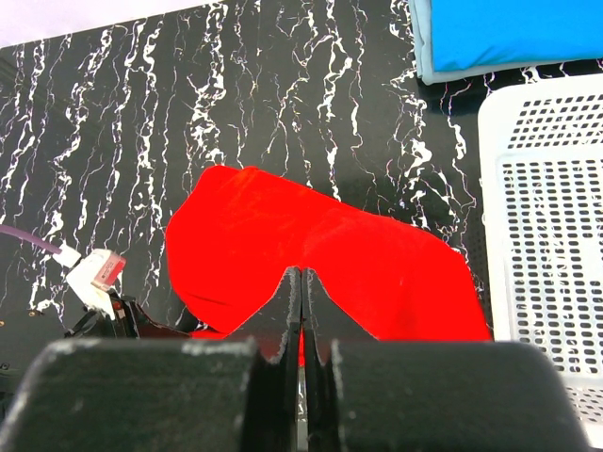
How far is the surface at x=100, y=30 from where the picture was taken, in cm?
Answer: 73.3 cm
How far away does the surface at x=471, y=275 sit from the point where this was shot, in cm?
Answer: 45.4 cm
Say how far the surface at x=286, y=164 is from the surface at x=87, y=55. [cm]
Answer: 50.2 cm
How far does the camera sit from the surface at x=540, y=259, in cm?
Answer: 43.7 cm
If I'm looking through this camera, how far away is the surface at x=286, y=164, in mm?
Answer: 556 mm
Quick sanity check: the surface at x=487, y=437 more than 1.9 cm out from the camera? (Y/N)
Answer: Y
